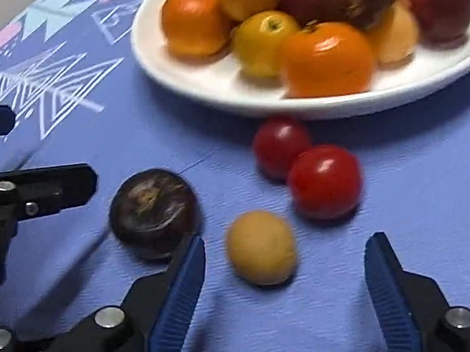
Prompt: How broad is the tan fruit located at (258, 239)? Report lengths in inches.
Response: 1.0

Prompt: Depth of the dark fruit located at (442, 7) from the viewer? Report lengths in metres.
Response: 0.197

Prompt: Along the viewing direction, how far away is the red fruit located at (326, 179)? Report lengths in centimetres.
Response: 14.8

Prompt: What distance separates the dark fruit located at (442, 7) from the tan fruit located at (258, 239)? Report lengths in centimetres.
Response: 16.0

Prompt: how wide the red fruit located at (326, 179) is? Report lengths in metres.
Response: 0.028

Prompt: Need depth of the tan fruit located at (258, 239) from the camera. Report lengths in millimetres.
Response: 138

